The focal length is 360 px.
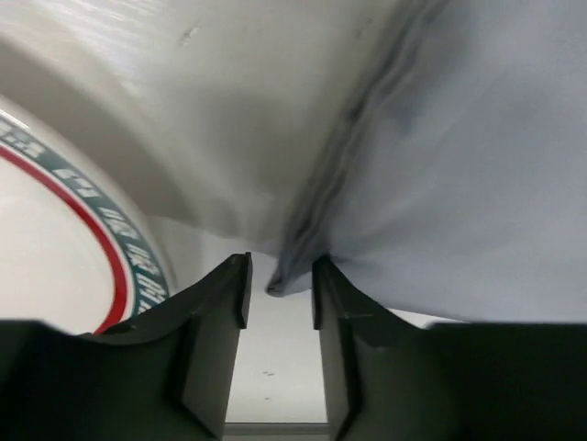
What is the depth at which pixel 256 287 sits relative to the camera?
0.590ft

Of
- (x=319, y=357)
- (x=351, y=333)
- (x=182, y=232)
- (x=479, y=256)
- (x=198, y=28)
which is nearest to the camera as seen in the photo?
(x=351, y=333)

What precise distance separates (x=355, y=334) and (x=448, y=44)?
0.298 ft

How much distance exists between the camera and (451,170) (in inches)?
5.54

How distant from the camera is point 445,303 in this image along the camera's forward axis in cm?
20.0

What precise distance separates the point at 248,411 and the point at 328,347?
0.224m

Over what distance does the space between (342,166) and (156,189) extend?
69mm

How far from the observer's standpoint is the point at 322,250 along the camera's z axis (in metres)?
0.149

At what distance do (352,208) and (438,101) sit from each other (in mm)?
48

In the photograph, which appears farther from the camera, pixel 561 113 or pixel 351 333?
pixel 561 113

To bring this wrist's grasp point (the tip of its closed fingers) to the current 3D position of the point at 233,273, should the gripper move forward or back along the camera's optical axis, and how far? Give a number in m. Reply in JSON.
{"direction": "back", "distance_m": 0.025}

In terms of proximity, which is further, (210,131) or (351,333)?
(210,131)

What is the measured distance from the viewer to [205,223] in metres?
0.147

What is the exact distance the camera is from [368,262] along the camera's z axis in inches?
6.41

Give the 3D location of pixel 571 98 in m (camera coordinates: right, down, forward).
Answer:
(0.101, -0.045, 0.130)

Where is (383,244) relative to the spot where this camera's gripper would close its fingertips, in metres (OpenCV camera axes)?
(0.046, -0.007, 0.008)

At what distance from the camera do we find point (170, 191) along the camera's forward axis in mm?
135

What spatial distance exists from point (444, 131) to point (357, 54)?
4.3 cm

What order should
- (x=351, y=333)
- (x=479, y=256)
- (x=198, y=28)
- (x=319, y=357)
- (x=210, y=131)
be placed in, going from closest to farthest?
(x=351, y=333) → (x=198, y=28) → (x=210, y=131) → (x=479, y=256) → (x=319, y=357)

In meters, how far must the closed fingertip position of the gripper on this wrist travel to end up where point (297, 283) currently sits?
0.018

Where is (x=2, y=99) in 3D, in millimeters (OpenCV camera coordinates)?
(-85, -36, 104)

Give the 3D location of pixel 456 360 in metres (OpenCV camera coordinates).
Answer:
(0.015, 0.013, 0.033)

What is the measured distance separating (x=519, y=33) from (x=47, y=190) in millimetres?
164

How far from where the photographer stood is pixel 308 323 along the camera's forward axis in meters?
0.210

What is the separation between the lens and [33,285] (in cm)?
15.5

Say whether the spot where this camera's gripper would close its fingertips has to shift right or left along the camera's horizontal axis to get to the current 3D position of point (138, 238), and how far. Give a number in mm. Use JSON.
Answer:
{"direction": "left", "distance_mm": 57}
